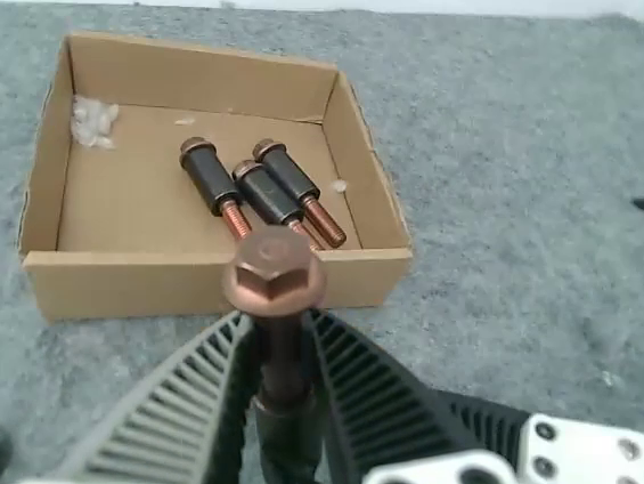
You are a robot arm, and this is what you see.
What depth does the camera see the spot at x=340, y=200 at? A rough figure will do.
about 325 millimetres
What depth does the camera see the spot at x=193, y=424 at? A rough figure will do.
about 85 millimetres
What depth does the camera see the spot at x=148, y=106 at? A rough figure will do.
about 327 millimetres
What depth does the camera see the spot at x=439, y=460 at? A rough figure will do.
about 74 millimetres
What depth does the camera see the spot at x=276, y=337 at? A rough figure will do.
about 109 millimetres
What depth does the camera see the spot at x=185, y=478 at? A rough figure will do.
about 75 millimetres
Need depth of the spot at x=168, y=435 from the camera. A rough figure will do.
about 83 millimetres
